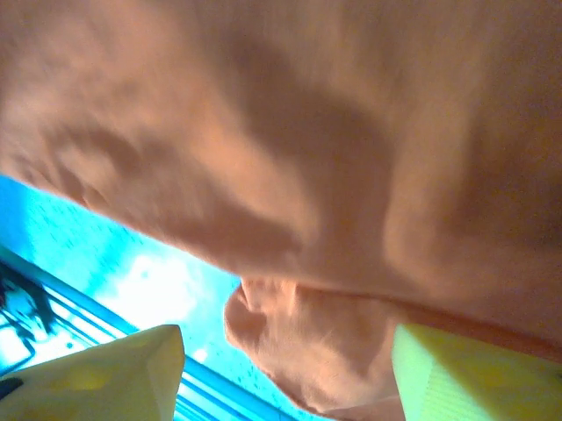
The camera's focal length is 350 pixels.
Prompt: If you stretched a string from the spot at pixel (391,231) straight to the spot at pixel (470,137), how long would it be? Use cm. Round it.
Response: That's roughly 4 cm.

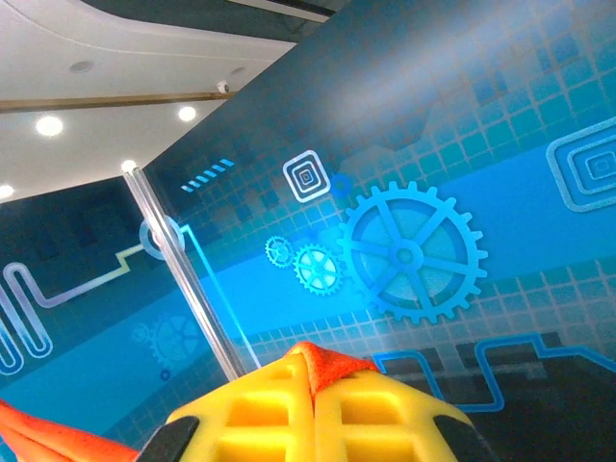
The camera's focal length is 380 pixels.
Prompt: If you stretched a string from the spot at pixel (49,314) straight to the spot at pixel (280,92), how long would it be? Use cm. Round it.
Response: That's roughly 66 cm.

